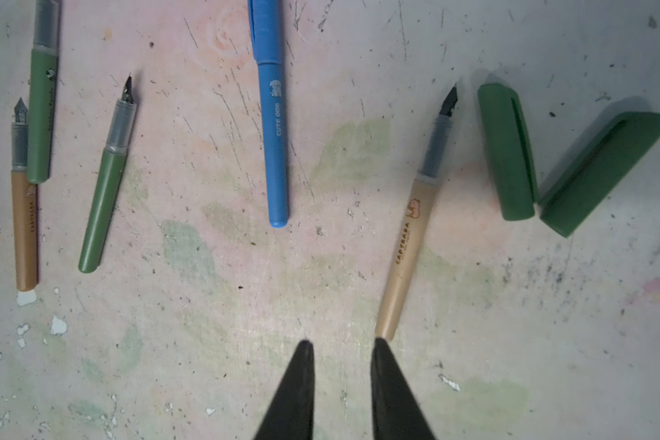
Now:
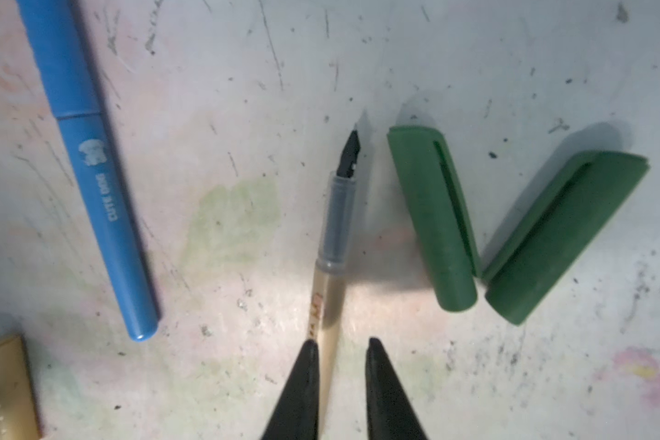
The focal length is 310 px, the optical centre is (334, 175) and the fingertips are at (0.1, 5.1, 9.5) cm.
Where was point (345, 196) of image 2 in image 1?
[444, 128]
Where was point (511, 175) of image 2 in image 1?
[565, 130]
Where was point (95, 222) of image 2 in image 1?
[266, 136]
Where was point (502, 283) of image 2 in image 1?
[555, 207]
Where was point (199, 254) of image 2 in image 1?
[326, 171]
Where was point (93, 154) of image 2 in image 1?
[276, 89]
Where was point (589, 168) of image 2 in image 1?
[624, 124]
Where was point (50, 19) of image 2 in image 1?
[271, 3]
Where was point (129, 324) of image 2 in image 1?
[272, 214]
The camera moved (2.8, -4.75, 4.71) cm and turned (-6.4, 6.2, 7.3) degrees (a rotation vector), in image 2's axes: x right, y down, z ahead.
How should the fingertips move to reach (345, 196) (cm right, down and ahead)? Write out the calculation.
In image 1: (444, 128)
Lens distortion: small
With the camera's turn undone = (444, 128) rotated by (6.4, -6.2, -7.3) degrees = (401, 82)
Shift in y = 82 − 196 = -114 px
Pixels from centre = 82 − 175 = -93 px
Depth = (focal length × move down − pixels from centre × move ahead) ÷ shift = (310 × (-4.75) − (-93) × 4.71) ÷ (-114) = (-1472.5 − (-438.03)) ÷ (-114) = -1034.47 ÷ (-114) = 9.1 cm
Right of the camera = (x − centre x) × depth ÷ focal length = (345 − 334) × 9.1 ÷ 310 = 0.3 cm
Down from the camera = (y − centre y) × depth ÷ focal length = (196 − 175) × 9.1 ÷ 310 = 0.6 cm
From the fingertips = (right, down, depth) − fingertips = (0.3, 0.6, 9.1) − (0.1, 5.1, 9.5) = (0.2, -4.5, -0.4) cm
Between the fingers? no
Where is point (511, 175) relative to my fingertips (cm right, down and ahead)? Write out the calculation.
In image 1: (565, 130)
Lens distortion: small
With the camera's turn undone = (565, 130) rotated by (6.4, -6.2, -7.3) degrees = (513, 72)
Shift in y = 72 − 175 = -103 px
Pixels from centre = 72 − 175 = -103 px
Depth = (focal length × move down − pixels from centre × move ahead) ÷ shift = (310 × (-4.75) − (-103) × 4.71) ÷ (-103) = (-1472.5 − (-485.13)) ÷ (-103) = -987.37 ÷ (-103) = 9.6 cm
Right of the camera = (x − centre x) × depth ÷ focal length = (511 − 334) × 9.6 ÷ 310 = 5.5 cm
Down from the camera = (y − centre y) × depth ÷ focal length = (175 − 175) × 9.6 ÷ 310 = 0.0 cm
From the fingertips = (right, down, depth) − fingertips = (5.5, 0.0, 9.6) − (0.1, 5.1, 9.5) = (5.4, -5.1, 0.1) cm
Between the fingers? no
